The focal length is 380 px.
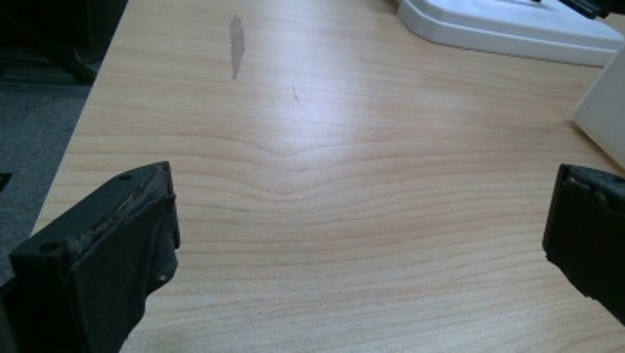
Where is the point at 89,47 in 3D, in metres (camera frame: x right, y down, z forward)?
(-0.808, -0.469, 1.365)

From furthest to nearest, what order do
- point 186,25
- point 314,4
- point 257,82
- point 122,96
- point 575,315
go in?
point 314,4
point 186,25
point 257,82
point 122,96
point 575,315

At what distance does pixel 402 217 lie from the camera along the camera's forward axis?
0.16 meters

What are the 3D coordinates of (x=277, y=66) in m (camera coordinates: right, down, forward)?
(-0.022, -0.069, 0.235)

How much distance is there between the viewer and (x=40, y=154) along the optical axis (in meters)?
1.06

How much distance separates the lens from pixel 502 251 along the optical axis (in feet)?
0.52

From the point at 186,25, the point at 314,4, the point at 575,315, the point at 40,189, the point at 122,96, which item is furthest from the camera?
the point at 40,189

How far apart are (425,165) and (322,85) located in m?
0.08

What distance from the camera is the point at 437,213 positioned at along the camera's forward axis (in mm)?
168

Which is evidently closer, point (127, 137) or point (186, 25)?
point (127, 137)

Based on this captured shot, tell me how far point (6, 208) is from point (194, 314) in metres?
1.06

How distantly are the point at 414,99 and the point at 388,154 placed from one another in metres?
0.07

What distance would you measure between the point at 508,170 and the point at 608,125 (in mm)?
90

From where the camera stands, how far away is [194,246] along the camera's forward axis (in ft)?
0.43

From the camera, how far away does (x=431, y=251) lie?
151mm

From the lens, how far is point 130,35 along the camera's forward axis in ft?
0.74

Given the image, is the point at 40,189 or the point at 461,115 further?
the point at 40,189

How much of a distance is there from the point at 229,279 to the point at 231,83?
12.2 centimetres

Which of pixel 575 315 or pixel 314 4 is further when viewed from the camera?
pixel 314 4

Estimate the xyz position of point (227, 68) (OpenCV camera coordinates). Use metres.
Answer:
(-0.050, -0.064, 0.221)

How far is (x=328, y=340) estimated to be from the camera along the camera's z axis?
0.386 ft

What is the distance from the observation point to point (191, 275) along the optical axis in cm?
12.4

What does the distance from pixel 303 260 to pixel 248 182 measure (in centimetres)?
4.3
